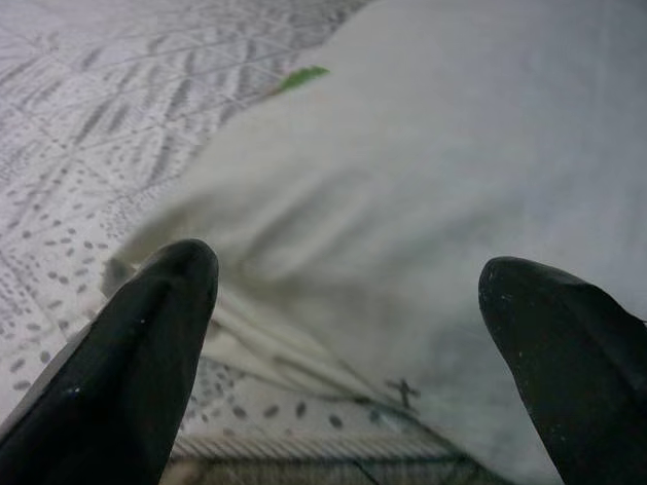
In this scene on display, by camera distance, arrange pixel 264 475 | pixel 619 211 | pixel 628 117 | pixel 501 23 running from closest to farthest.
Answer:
1. pixel 619 211
2. pixel 628 117
3. pixel 264 475
4. pixel 501 23

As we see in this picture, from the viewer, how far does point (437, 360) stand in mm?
185

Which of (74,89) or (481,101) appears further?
(74,89)

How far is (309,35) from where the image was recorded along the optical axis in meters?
0.74

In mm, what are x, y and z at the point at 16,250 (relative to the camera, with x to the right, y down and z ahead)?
(-223, 6, 306)

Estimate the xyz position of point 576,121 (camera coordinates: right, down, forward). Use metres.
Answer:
(0.112, -0.054, 0.185)

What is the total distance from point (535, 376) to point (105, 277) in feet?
0.79

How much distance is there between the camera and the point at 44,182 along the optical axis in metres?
0.37

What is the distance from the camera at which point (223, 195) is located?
8.82 inches

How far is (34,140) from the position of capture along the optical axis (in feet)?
1.38

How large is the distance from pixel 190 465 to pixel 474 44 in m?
0.27

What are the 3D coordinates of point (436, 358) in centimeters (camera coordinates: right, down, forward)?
(5.0, 5.1, 18.5)

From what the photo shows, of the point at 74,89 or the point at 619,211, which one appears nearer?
the point at 619,211

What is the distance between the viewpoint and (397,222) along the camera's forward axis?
185mm

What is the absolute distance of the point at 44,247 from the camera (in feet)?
1.02

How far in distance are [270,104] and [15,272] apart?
0.21 metres

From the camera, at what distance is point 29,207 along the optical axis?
1.125ft

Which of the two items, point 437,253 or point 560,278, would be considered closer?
point 560,278

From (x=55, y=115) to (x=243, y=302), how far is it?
0.38 metres

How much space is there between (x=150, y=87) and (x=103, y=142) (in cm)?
14.1

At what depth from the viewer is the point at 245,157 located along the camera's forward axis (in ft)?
0.74

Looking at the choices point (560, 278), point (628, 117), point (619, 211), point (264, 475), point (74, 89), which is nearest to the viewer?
point (560, 278)

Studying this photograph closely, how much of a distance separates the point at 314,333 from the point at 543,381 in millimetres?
149
